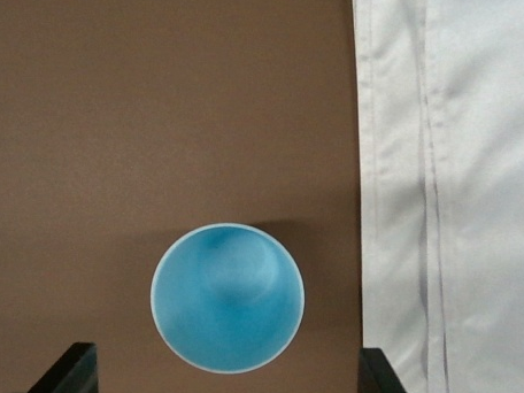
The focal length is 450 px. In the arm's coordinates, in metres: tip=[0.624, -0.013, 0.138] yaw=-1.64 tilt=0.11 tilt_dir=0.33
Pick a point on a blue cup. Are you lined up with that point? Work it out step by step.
Blue cup: pixel (228, 285)
Spot straight below the gripper: (250, 292)
Gap right in the picture ≈ -0.015 m
Gap up in the picture ≈ 0.005 m
Picture right, in the arm's axes = (cos(yaw), sin(yaw)) = (cos(-1.64), sin(-1.64)) = (-0.069, -0.998)
Picture up, in the arm's axes = (-sin(yaw), cos(yaw)) = (0.998, -0.069)
Move = gap right * picture right + gap up * picture up = -0.015 * (-0.069, -0.998) + 0.005 * (0.998, -0.069) = (0.006, 0.015) m
Target = tip + move = (0.624, -0.013) + (0.006, 0.015) = (0.630, 0.002) m
Distance to move = sqrt(0.006^2 + 0.015^2) = 0.016 m
Lined up (within 0.02 m)? 0.016 < 0.02, so yes
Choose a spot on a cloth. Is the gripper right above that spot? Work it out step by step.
Cloth: pixel (488, 32)
Spot straight below the gripper: (250, 292)
Gap right in the picture ≈ 0.160 m
Gap up in the picture ≈ 0.170 m
Picture right, in the arm's axes = (cos(yaw), sin(yaw)) = (cos(-1.64), sin(-1.64)) = (-0.069, -0.998)
Picture up, in the arm's axes = (-sin(yaw), cos(yaw)) = (0.998, -0.069)
Move = gap right * picture right + gap up * picture up = 0.160 * (-0.069, -0.998) + 0.170 * (0.998, -0.069) = (0.159, -0.171) m
Target = tip + move = (0.624, -0.013) + (0.159, -0.171) = (0.783, -0.184) m
Distance to move = sqrt(0.159^2 + (-0.171)^2) = 0.233 m
Lined up (within 0.02 m)? 0.233 >= 0.02, so no
